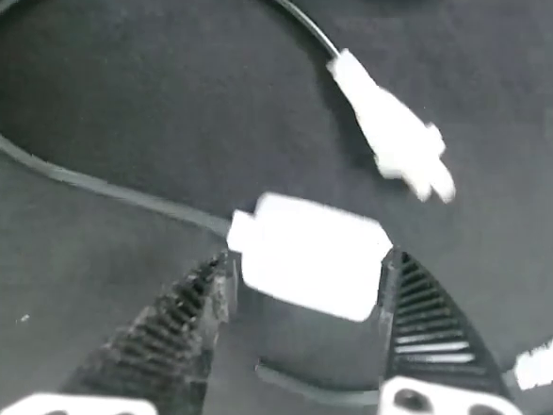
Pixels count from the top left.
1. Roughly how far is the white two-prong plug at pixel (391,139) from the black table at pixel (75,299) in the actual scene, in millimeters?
approx. 133mm
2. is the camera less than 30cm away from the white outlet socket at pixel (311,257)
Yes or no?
yes
